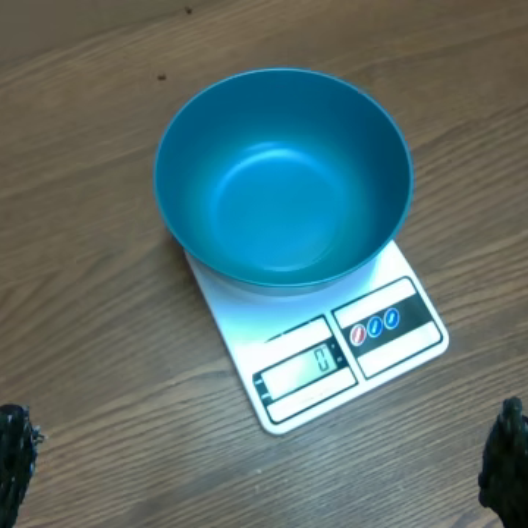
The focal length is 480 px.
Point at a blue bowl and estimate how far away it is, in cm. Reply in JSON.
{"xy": [285, 169], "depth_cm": 38.0}
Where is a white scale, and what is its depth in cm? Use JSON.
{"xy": [320, 343], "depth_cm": 34.5}
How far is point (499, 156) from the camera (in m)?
0.435
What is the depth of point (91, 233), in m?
0.404
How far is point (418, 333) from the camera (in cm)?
35.1
